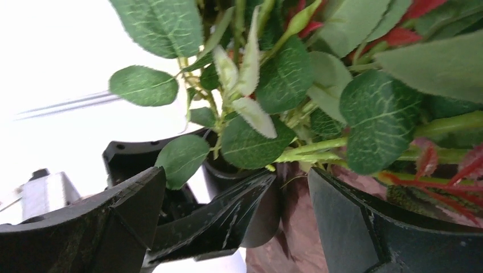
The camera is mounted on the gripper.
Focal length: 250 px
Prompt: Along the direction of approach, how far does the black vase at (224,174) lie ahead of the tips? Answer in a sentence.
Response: Measured along the approach axis, the fingertips are short of the black vase at (224,174) by 3.5 cm.

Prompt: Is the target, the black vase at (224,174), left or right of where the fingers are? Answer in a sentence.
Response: Compared with the jaws, the black vase at (224,174) is off to the left.

